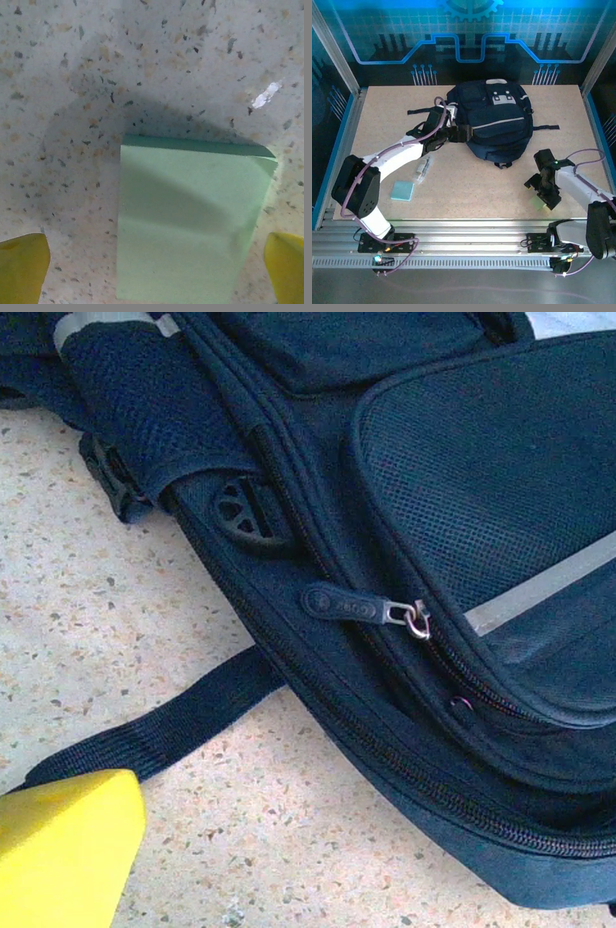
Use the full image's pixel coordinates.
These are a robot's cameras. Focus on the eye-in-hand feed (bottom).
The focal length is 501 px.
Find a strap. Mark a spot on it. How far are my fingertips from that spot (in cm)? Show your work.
Where the fingertips would meet: pixel (388, 803), depth ≈ 9.3 cm
Strap: pixel (163, 729), depth ≈ 20.8 cm
Ahead = object depth - fingertip depth = 20.8 - 9.3 = 11.5 cm
Right of the fingertips ≈ -9.2 cm
Down from the fingertips ≈ 1.2 cm
Straight-line distance = sqrt(ahead^2 + right^2 + down^2) = sqrt(11.5^2 + (-9.2)^2 + 1.2^2) = 14.8 cm
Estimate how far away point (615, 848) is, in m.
0.169
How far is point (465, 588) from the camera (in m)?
0.170
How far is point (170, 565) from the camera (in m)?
0.238
